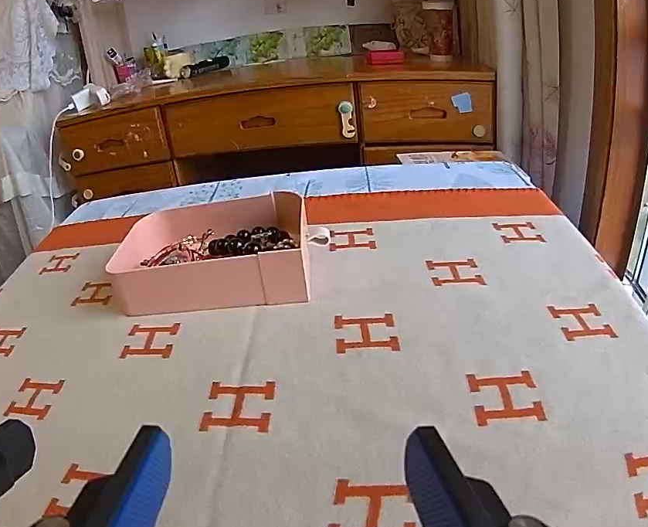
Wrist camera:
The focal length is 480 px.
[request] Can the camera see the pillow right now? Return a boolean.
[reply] false
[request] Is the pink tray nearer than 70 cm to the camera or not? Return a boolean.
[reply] true
